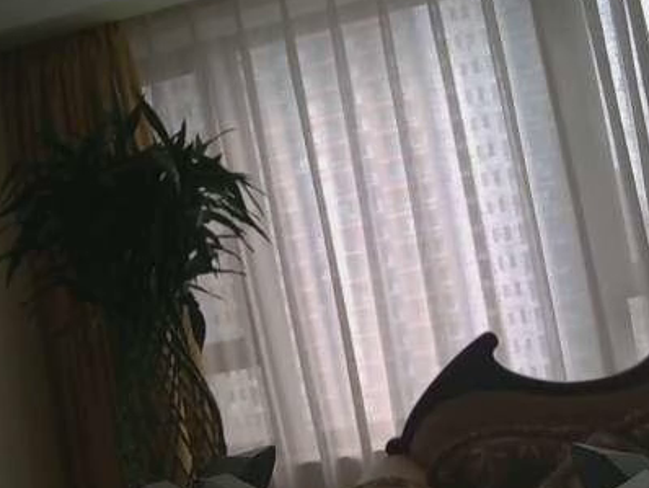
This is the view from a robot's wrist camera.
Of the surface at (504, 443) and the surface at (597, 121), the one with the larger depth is the surface at (597, 121).
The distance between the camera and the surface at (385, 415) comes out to 2.4 metres.
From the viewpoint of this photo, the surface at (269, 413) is 2.5 metres away.
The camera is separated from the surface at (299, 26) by 2.6 metres.
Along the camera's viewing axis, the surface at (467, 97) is 2.4 metres out.
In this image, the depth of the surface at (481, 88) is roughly 2.4 metres.
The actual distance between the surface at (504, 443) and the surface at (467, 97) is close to 1.4 metres.
